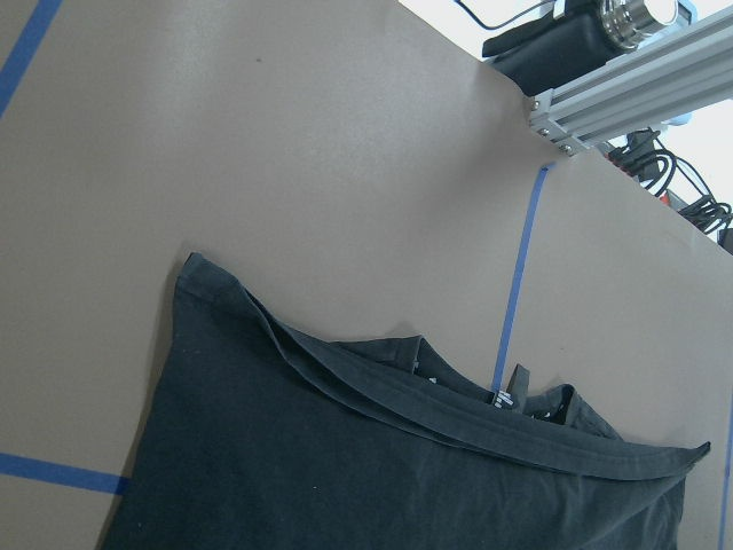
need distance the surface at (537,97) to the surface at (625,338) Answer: The surface at (625,338) lies at a distance from the surface at (537,97) of about 26.1 centimeters.
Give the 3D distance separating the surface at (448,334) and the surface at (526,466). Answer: Straight-line distance, the surface at (448,334) to the surface at (526,466): 14.0 centimeters.
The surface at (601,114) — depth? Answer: The depth of the surface at (601,114) is 45.6 centimeters.
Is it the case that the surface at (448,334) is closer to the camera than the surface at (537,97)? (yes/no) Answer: Yes
